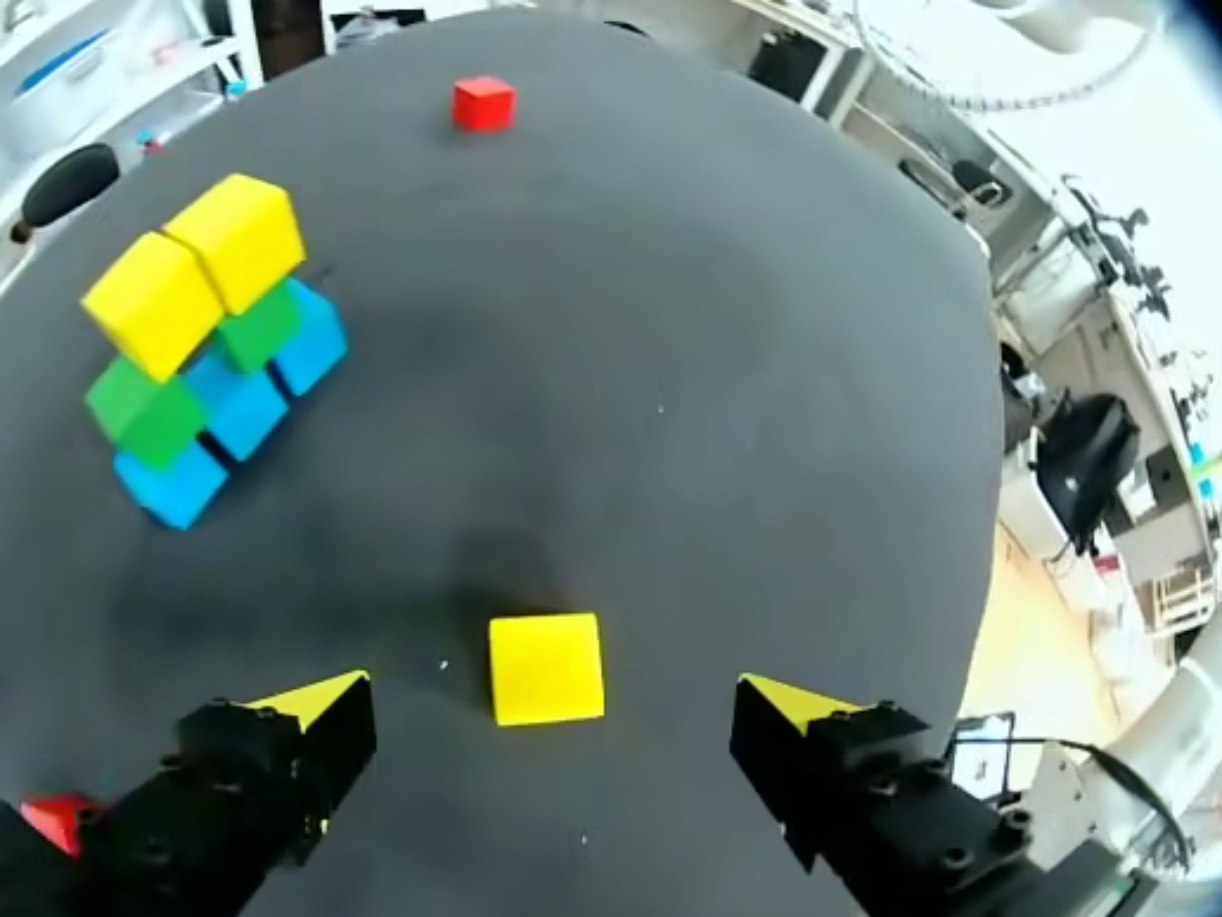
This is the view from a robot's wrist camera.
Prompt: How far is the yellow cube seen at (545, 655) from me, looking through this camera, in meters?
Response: 0.133 meters, roughly.

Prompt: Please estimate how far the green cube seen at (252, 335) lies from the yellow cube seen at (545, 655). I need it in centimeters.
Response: Just about 13.9 centimeters.

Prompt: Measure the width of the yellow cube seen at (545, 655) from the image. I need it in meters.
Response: Around 0.030 meters across.

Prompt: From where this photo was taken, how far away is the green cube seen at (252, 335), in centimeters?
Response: Depth: 13.9 centimeters.

